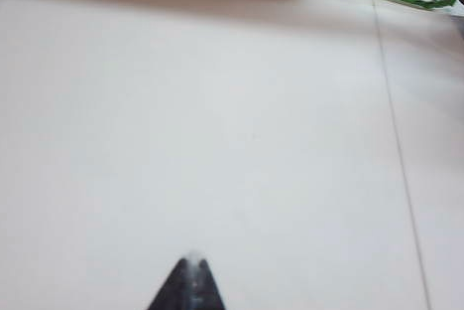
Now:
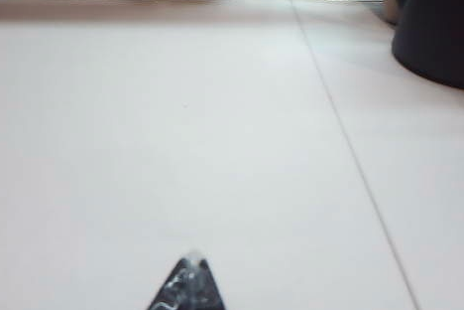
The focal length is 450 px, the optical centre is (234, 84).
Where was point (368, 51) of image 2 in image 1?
[447, 88]
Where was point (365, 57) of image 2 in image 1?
[443, 96]
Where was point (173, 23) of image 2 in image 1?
[250, 23]
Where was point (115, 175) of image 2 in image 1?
[184, 208]
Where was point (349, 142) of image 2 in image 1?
[411, 207]
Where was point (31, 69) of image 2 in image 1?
[114, 65]
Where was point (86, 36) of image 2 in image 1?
[166, 29]
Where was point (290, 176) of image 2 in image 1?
[346, 239]
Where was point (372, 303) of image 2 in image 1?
out of view
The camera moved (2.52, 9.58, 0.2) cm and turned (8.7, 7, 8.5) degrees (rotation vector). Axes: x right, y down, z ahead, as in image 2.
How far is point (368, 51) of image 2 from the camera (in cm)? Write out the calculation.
Match in image 1: (447, 88)
Lens distortion: small
Corrected for the turn = (447, 88) rotated by (-8.7, -7, -8.5) degrees = (388, 128)
Disparity in y = 128 - 51 = 77 px
Pixels from centre = 128 - 84 = 44 px
Depth = (focal length * move down - pixels from centre * move ahead) / disparity = (450 * 9.58 - 44 * 0.2) / 77 = (4311 - 8.8) / 77 = 4302.2 / 77 = 55.9 cm
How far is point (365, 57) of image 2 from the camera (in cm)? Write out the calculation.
Match in image 1: (443, 96)
Lens distortion: small
Corrected for the turn = (443, 96) rotated by (-8.7, -7, -8.5) degrees = (386, 137)
Disparity in y = 137 - 57 = 80 px
Pixels from centre = 137 - 84 = 53 px
Depth = (focal length * move down - pixels from centre * move ahead) / disparity = (450 * 9.58 - 53 * 0.2) / 80 = (4311 - 10.6) / 80 = 4300.4 / 80 = 53.8 cm
